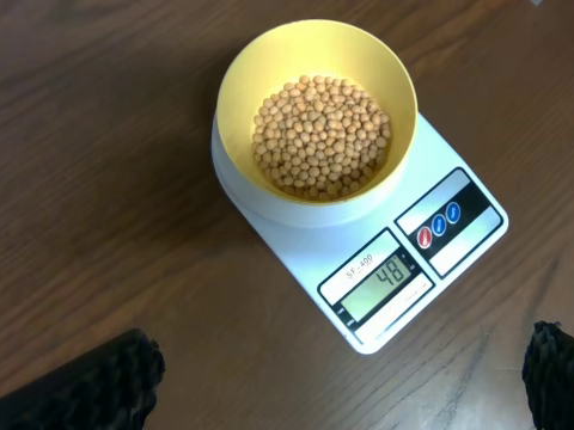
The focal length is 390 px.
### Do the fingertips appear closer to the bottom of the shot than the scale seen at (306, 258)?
yep

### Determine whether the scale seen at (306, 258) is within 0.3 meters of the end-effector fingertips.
yep

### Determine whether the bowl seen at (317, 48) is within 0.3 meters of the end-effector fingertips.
yep

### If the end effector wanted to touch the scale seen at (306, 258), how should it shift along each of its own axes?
left: 0.026 meters; down: 0.074 meters; forward: 0.160 meters

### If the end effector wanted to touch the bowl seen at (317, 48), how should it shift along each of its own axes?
left: 0.018 meters; up: 0.059 meters; forward: 0.210 meters

